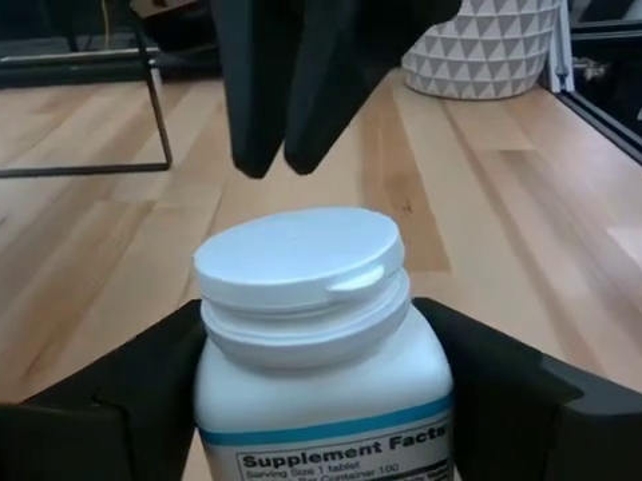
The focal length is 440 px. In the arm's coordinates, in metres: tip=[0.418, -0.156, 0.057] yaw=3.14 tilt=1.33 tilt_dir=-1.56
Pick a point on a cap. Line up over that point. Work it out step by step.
Cap: at (298, 258)
Where the gripper would land: (308, 320)
Gap right in the picture: about -0.003 m
Gap up in the picture: about -0.019 m, ignoring height (the point only appears above the landing spot because of the viewpoint)
Picture right, in the arm's axes = (cos(yaw), sin(yaw)) = (cos(3.14), sin(3.14)) = (-1.000, 0.002)
Picture up, in the arm's axes = (-sin(yaw), cos(yaw)) = (-0.002, -1.000)
Move = gap right * picture right + gap up * picture up = -0.003 * (-1.000, 0.002) + (-0.019) * (-0.002, -1.000) = (0.003, 0.019) m
Target = tip + move = (0.418, -0.156) + (0.003, 0.019) = (0.421, -0.137) m
Length of the move = sqrt(0.003^2 + 0.019^2) = 0.019 m
Lined up to begin with (within 0.02 m)? 0.019 < 0.02, so yes
